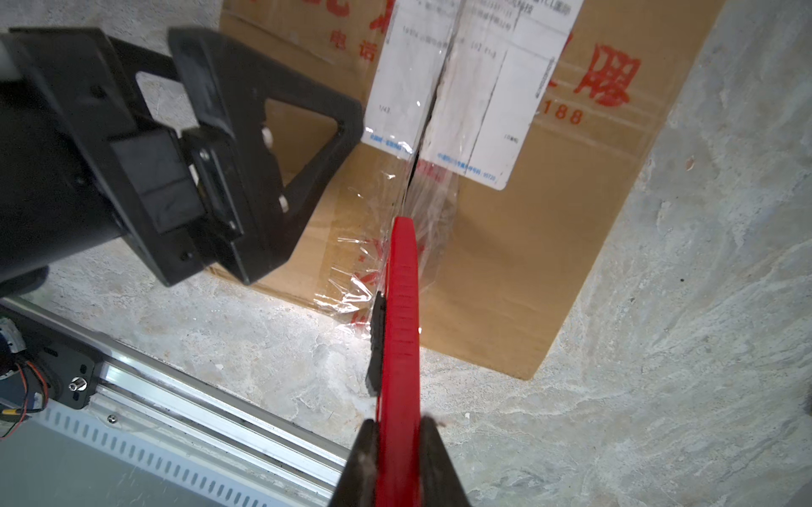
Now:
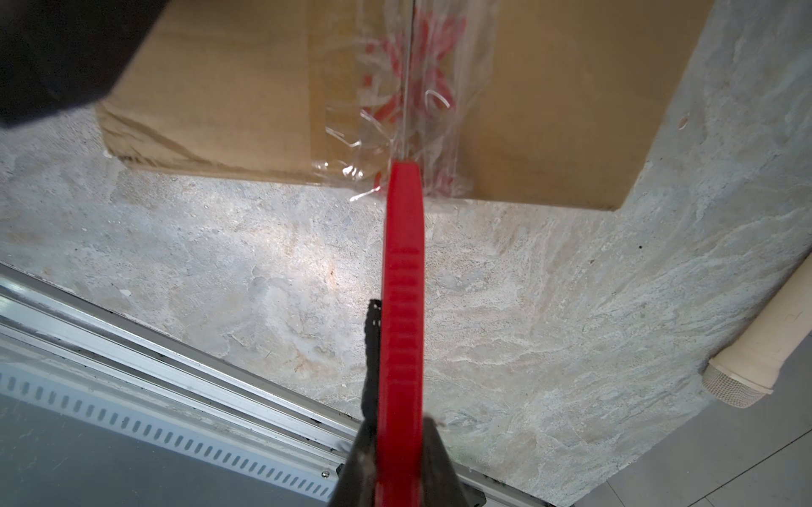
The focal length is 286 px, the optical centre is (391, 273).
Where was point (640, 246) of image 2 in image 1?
[681, 279]
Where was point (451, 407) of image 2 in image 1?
[512, 465]
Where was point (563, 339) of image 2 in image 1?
[622, 382]
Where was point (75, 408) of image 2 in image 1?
[174, 473]
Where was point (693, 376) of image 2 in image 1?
[800, 418]
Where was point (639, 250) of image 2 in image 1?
[682, 283]
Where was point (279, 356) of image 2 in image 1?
[341, 417]
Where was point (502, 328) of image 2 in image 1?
[551, 375]
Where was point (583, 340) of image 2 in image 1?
[646, 382]
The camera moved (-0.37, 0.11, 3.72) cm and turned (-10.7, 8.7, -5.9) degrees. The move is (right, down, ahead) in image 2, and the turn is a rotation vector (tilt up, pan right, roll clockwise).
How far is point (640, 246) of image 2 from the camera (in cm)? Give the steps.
In image 1: (681, 279)
Lens distortion: small
Without the rotation = (681, 279) rotated by (10.7, -8.7, 5.9) degrees = (606, 252)
Disparity in x = 606 - 640 = -34 px
Pixels from centre = 606 - 391 = 215 px
Depth = (focal length * move right - pixels from centre * move ahead) / disparity = (286 * (-0.37) - 215 * 3.72) / (-34) = (-105.82 - 799.8) / (-34) = -905.62 / (-34) = 26.6 cm
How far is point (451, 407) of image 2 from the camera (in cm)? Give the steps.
In image 1: (512, 465)
Lens distortion: small, but non-square pixels can throw off triangulation
Depth by eye ≈ 34.1 cm
